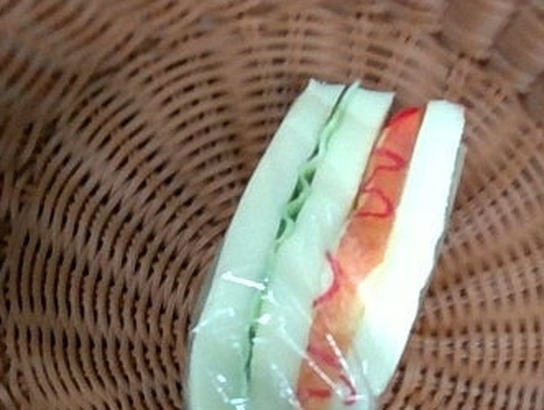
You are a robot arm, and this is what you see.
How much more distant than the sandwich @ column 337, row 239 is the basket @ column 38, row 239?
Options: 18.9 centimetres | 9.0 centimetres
9.0 centimetres
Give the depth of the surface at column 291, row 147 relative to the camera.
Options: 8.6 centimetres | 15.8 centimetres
15.8 centimetres
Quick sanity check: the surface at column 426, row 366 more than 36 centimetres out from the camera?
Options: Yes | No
No
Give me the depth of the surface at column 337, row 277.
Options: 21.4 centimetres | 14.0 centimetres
14.0 centimetres
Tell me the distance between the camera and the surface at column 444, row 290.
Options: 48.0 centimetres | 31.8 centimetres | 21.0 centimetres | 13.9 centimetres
21.0 centimetres
